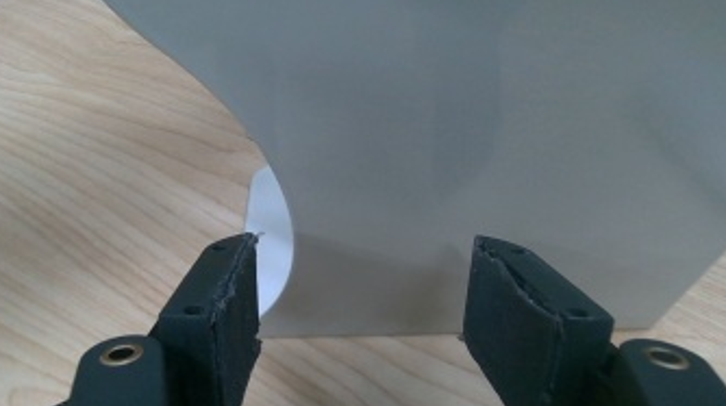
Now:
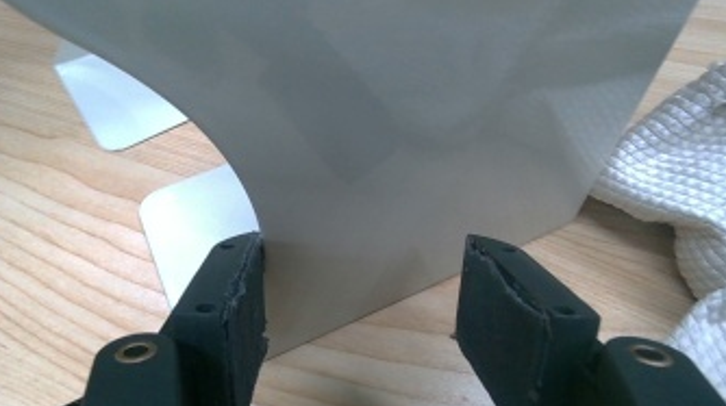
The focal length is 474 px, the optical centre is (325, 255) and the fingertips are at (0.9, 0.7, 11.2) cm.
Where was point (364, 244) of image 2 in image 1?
[637, 314]
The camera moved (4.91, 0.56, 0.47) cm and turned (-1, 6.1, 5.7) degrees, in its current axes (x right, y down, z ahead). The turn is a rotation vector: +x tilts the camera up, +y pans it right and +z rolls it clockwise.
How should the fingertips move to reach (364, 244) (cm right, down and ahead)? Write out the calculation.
Match in image 1: (637, 314)
Lens distortion: small
With the camera's turn undone = (637, 314) rotated by (1, -6.1, -5.7) degrees = (572, 275)
Disparity in x = 572 - 364 = 208 px
Pixels from centre = 572 - 325 = 247 px
Depth = (focal length * move right - pixels from centre * move ahead) / disparity = (474 * 4.91 - 247 * 0.47) / 208 = (2327.34 - 116.09) / 208 = 2211.25 / 208 = 10.6 cm
Right of the camera = (x - centre x) * depth / focal length = (364 - 325) * 10.6 / 474 = 0.9 cm
Down from the camera = (y - centre y) * depth / focal length = (244 - 255) * 10.6 / 474 = -0.2 cm
From the fingertips = (right, down, depth) - fingertips = (0.9, -0.2, 10.6) - (0.9, 0.7, 11.2) = (0.0, -0.9, -0.6) cm
Is that point where the fingertips would close? maybe
